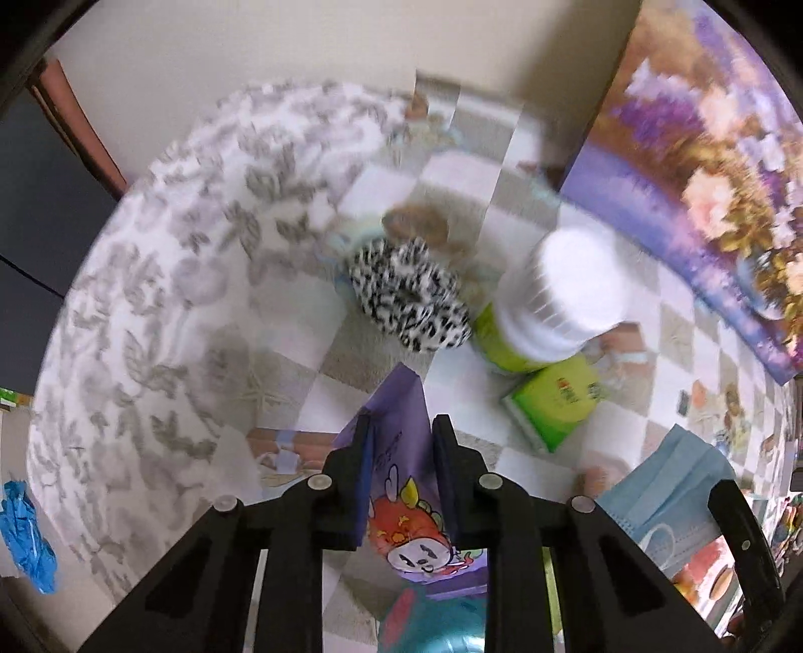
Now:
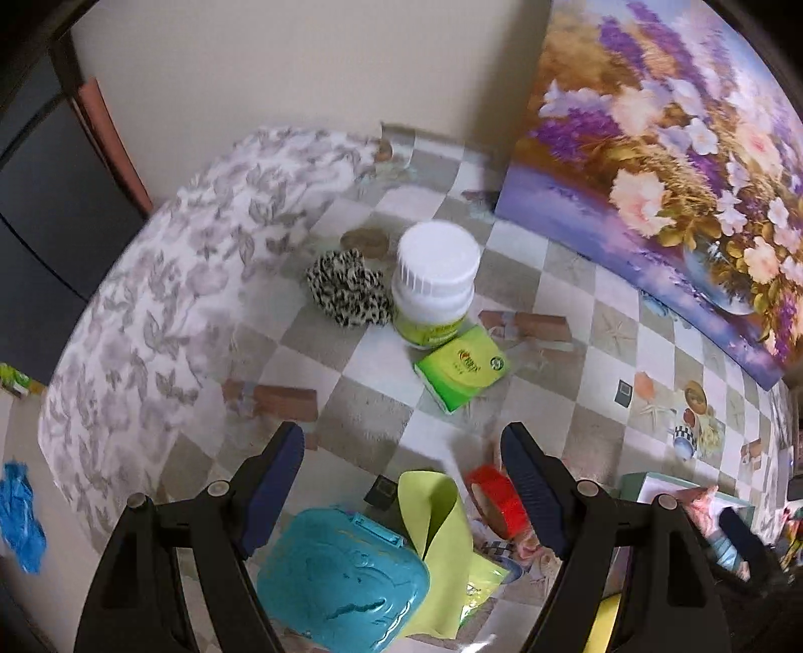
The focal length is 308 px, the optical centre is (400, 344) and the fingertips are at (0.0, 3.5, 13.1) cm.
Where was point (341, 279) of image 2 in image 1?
[409, 287]
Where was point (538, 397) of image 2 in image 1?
[618, 417]
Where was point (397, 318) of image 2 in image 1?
[484, 338]
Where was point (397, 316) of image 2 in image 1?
[487, 337]
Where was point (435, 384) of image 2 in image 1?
[536, 421]
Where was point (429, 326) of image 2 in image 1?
[548, 361]
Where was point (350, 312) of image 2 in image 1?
[420, 331]
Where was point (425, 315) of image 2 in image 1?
[550, 352]
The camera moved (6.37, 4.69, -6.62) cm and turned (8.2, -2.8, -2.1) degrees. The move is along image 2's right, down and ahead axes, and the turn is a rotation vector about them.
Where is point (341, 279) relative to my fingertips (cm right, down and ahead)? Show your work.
Same point in image 1: (409, 287)
Lens distortion: small
Corrected for the turn = (409, 287) rotated by (-8.2, 2.8, 2.1) degrees = (425, 332)
Parallax in x = 425 - 341 = 84 px
Pixels from centre = 425 - 400 = 25 px
Depth = (focal length * move right - pixels from centre * move ahead) / parallax = (308 * 6.37 - 25 * (-6.62)) / 84 = (1961.96 - (-165.5)) / 84 = 2127.46 / 84 = 25.3 cm
Right of the camera ≈ -5.0 cm
Down from the camera ≈ -5.6 cm
From the fingertips = (right, down, depth) - fingertips = (-5.0, -5.6, 25.3) - (0.0, 3.5, 13.1) = (-5.0, -9.1, 12.2) cm
Between the fingers? no
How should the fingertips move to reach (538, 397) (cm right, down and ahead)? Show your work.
Same point in image 1: (618, 417)
Lens distortion: too large to triangulate
Estimated depth ≈ 24.4 cm
Right of the camera ≈ 11.9 cm
Down from the camera ≈ 4.5 cm
From the fingertips = (right, down, depth) - fingertips = (11.9, 4.5, 24.4) - (0.0, 3.5, 13.1) = (11.9, 1.0, 11.3) cm
Between the fingers? no
